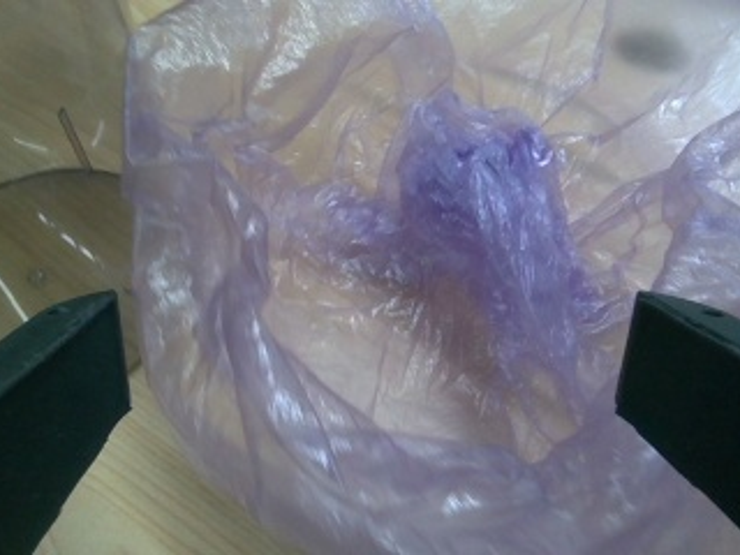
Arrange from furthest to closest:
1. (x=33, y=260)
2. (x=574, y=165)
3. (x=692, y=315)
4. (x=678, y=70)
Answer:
(x=678, y=70) → (x=574, y=165) → (x=33, y=260) → (x=692, y=315)

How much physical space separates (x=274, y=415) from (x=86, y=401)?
0.123 metres

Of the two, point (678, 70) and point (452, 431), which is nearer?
point (452, 431)

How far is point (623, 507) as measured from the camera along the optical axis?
0.625 ft

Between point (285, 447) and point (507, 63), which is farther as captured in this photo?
point (507, 63)

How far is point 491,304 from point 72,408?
182mm

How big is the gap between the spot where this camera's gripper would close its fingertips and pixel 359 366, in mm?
103

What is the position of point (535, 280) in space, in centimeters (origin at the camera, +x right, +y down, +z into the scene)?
(7.0, 0.1, 22.3)

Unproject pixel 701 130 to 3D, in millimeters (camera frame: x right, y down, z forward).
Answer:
(193, -86, 311)

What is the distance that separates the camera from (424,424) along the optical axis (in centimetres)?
20.1

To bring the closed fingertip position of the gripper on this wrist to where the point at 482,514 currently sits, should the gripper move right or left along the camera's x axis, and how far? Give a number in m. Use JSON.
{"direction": "right", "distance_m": 0.041}

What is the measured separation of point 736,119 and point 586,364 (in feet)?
0.683

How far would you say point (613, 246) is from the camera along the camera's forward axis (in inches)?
10.12

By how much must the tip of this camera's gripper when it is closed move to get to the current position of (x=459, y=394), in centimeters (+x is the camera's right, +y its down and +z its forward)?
(3.7, 3.9, 9.7)

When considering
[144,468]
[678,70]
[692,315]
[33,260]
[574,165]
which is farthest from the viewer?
[678,70]

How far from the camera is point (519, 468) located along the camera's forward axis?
0.194 m

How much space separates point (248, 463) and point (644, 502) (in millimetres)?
146

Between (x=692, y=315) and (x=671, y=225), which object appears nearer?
(x=692, y=315)

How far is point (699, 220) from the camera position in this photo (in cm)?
27.1

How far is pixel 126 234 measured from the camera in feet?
0.789

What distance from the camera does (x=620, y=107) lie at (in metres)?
0.320

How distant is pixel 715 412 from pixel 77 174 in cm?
29.0

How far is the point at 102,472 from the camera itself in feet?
0.587

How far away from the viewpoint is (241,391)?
19.4 cm

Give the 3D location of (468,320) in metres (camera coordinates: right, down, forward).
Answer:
(0.042, 0.019, 0.225)

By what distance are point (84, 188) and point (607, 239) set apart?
10.67 inches

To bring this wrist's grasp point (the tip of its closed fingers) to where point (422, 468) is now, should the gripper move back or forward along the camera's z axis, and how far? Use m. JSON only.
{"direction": "forward", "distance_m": 0.077}
